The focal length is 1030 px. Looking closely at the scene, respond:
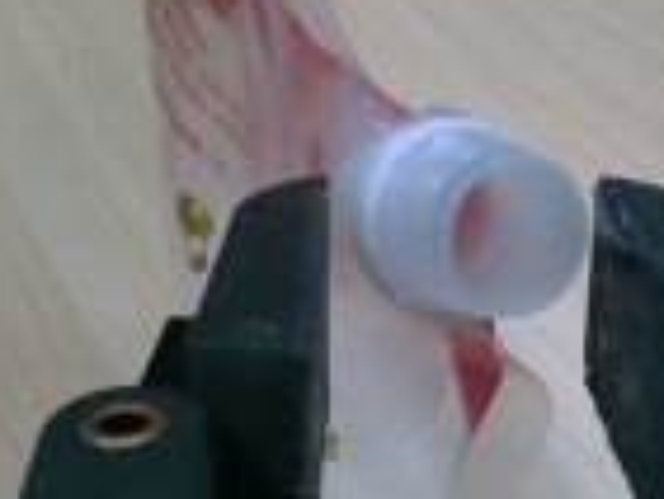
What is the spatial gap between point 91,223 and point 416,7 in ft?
0.538

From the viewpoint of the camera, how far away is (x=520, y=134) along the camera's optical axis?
376 millimetres

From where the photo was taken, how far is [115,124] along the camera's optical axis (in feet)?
1.253

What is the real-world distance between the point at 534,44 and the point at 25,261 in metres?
0.212

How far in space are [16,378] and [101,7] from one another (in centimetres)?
17.8

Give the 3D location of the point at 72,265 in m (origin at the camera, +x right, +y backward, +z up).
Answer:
(-0.085, -0.342, -0.005)

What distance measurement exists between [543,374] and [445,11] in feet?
0.574

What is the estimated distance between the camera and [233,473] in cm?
7.4

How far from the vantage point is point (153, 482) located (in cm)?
6.3

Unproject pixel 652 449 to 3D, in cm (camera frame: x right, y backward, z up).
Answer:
(2.6, -8.4, -1.6)

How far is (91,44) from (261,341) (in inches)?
14.27

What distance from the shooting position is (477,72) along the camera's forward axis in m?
0.397

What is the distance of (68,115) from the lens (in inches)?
15.20

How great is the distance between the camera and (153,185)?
363 mm

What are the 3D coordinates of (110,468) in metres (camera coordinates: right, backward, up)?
(-0.014, -0.064, -0.013)

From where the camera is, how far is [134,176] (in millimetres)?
366

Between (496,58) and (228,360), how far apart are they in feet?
1.141

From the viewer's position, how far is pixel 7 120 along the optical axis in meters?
0.386
